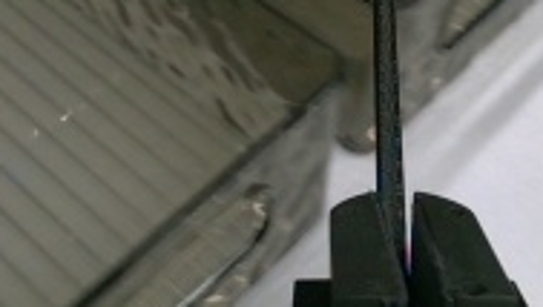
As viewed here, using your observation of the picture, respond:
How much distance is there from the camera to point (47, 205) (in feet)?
0.752

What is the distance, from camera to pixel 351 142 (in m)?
0.237

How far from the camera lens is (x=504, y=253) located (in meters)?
0.217

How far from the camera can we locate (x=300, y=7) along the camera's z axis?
19.5 centimetres

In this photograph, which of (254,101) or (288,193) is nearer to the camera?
(288,193)

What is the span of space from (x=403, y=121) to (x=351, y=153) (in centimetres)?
2.4

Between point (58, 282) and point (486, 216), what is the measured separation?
0.500 feet

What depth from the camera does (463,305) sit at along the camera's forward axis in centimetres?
7.2

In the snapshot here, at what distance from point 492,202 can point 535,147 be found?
0.033 metres

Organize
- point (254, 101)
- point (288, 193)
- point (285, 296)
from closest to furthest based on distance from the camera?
1. point (288, 193)
2. point (285, 296)
3. point (254, 101)

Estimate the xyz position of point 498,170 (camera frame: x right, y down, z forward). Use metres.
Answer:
(0.089, 0.007, 0.235)

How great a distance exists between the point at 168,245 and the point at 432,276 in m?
0.076

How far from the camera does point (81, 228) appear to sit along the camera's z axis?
0.224m

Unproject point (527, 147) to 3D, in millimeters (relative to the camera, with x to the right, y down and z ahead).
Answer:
(102, -2, 241)

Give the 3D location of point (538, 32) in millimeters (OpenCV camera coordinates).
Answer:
(120, -54, 274)

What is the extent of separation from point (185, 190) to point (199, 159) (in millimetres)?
14

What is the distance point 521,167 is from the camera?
236 mm

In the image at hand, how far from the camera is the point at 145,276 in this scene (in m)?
0.143

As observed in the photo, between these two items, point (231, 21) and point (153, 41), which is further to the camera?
point (153, 41)

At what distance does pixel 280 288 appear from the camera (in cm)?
21.3

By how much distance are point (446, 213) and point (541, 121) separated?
177 mm

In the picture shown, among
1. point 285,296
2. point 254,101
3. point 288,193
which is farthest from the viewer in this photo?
point 254,101
